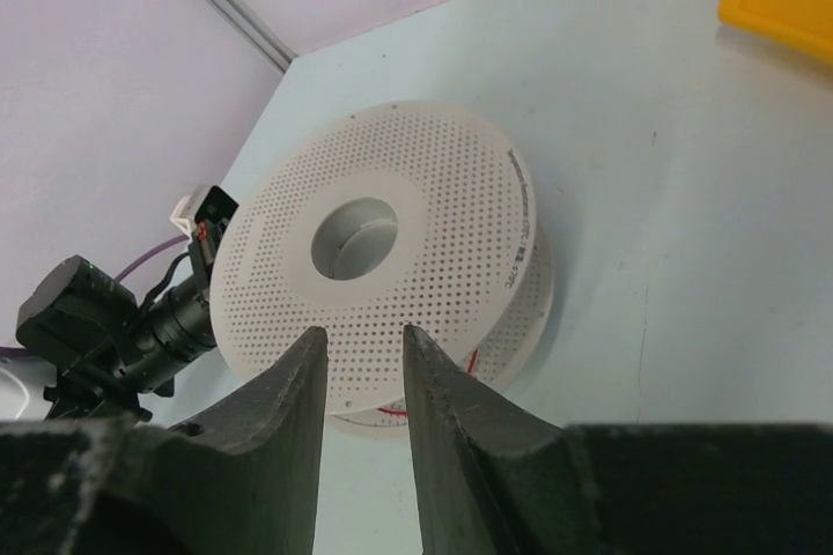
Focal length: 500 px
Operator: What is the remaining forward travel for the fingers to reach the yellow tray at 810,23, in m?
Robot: ~0.179 m
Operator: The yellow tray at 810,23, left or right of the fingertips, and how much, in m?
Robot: 0.226 m to the right
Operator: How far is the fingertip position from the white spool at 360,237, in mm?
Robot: ~158 mm
